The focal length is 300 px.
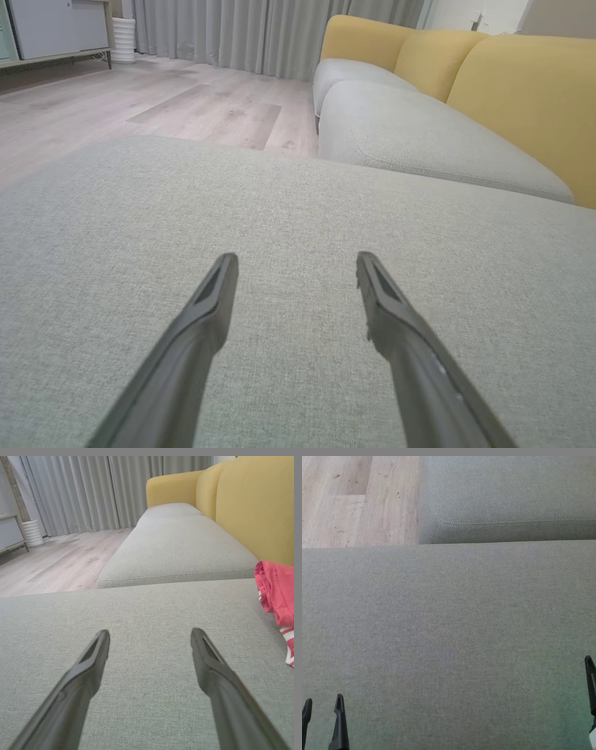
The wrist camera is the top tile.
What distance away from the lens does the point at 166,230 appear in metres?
0.264

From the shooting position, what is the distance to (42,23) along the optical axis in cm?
174.7

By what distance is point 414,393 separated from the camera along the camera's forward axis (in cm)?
6.5

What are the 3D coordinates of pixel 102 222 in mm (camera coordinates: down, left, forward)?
(-1, 172, 264)

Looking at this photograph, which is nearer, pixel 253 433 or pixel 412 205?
pixel 253 433

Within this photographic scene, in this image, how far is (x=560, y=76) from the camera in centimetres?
86.6

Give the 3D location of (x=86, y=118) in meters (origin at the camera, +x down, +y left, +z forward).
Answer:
(-0.524, 1.052, 1.487)

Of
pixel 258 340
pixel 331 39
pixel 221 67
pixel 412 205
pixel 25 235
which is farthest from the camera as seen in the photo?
pixel 221 67

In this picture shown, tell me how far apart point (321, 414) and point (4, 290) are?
22.4 cm

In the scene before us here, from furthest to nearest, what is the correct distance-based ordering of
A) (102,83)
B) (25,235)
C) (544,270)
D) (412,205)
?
1. (102,83)
2. (412,205)
3. (544,270)
4. (25,235)

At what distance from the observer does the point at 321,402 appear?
16.9 cm

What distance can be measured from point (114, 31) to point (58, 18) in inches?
32.20

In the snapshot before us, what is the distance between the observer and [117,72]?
2.460 metres

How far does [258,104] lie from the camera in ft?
7.393

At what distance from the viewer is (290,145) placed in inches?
64.36

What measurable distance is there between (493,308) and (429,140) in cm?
57.8

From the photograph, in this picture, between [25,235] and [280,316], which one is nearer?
[280,316]

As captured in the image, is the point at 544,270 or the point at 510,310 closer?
the point at 510,310

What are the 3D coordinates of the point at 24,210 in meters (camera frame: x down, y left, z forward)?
(-0.013, 0.253, 0.271)

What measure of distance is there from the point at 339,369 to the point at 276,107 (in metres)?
2.299

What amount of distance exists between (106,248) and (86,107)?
1825mm

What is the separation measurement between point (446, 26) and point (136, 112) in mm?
2417

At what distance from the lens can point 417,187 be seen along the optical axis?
42.7cm
